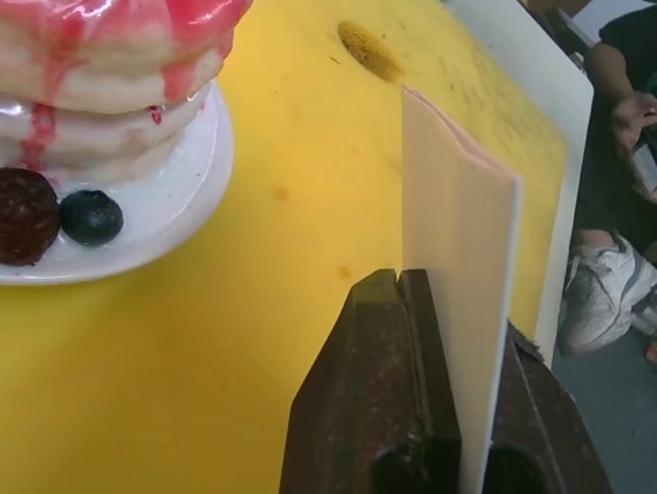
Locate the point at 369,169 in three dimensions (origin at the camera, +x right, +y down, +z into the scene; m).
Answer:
(0.018, -0.033, 0.229)

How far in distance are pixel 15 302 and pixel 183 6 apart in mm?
76

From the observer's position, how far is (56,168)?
117 mm

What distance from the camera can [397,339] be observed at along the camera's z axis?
0.07 metres

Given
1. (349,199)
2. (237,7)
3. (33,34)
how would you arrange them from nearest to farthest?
(33,34) < (237,7) < (349,199)

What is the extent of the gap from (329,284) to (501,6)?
0.46 metres

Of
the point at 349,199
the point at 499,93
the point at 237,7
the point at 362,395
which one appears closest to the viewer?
the point at 362,395

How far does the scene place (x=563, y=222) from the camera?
35.4cm

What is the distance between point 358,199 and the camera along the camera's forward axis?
0.21 m

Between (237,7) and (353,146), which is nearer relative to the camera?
(237,7)

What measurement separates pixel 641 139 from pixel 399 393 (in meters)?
1.00

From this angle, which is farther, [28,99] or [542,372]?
[28,99]

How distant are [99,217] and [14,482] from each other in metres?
0.05

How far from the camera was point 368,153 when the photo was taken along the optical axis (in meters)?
0.23

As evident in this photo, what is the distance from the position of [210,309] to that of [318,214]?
0.06 meters

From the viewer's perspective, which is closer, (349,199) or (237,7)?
(237,7)

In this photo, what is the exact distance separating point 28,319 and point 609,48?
1.11m

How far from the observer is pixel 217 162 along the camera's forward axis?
0.15 meters

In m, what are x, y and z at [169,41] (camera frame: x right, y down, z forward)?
(-0.030, -0.039, 0.104)

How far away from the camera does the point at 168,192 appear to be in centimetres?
14.0

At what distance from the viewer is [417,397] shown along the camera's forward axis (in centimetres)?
6.1

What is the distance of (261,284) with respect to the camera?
0.541 ft

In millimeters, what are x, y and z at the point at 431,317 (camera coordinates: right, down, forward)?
(14, 9, 71)
